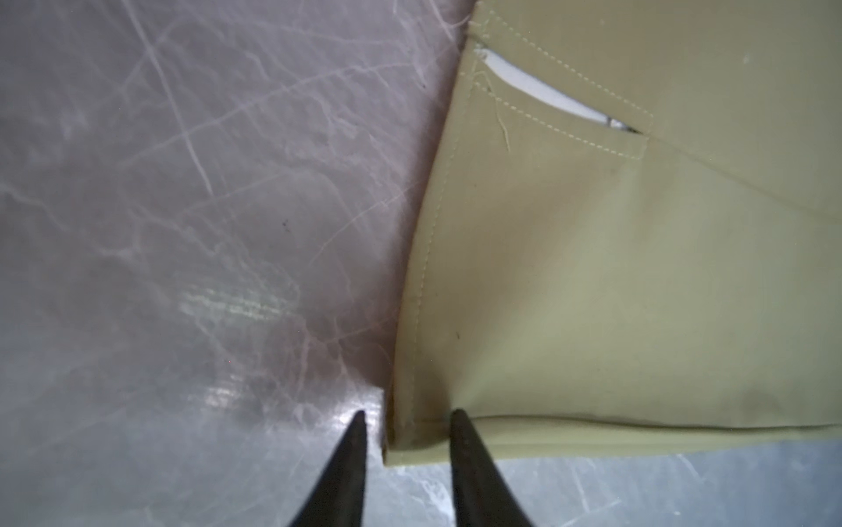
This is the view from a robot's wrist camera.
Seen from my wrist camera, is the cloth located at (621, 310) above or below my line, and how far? 1.3 cm up
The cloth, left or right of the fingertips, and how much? 8.9 cm to the right
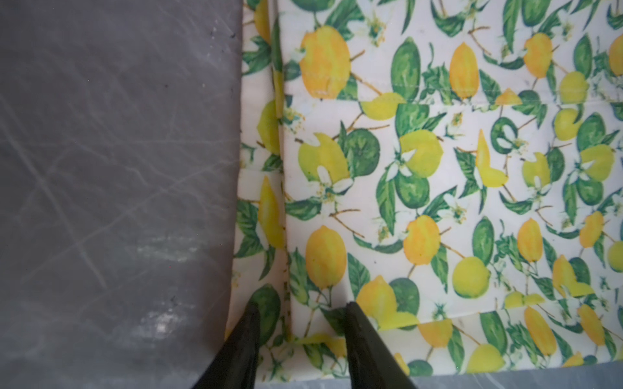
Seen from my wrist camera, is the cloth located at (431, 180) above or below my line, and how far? 4.3 cm up
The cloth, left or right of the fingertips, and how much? 6.3 cm to the right
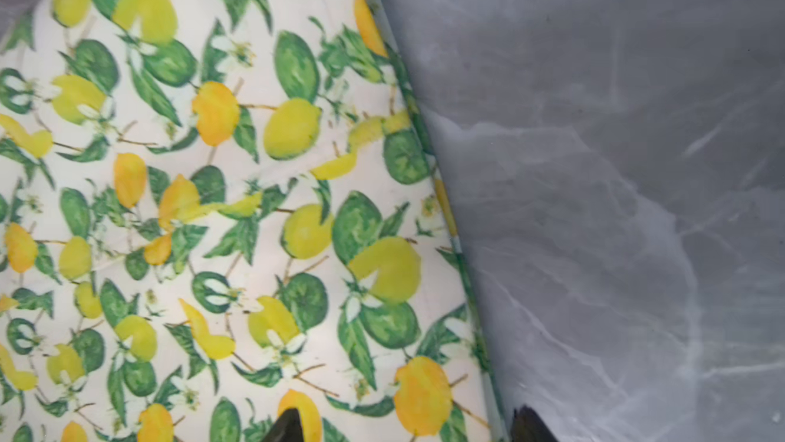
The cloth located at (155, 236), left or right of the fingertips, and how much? 11.0 cm to the left
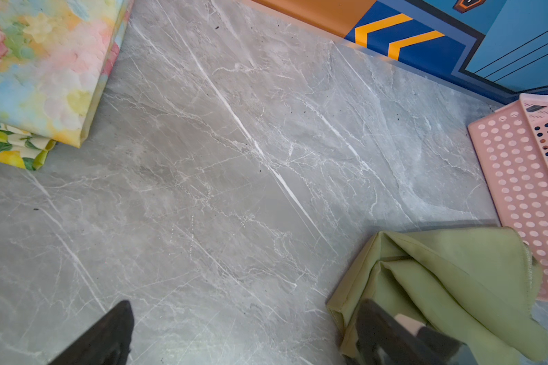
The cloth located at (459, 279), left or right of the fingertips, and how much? 27.9 cm to the right
